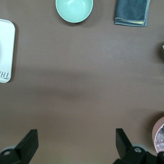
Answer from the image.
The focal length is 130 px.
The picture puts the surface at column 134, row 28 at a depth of 51.5 centimeters.
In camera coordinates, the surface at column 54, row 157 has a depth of 64.9 centimeters.
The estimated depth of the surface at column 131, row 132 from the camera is 58.9 centimeters.
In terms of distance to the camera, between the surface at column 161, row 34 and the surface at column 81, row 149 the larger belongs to the surface at column 81, row 149.
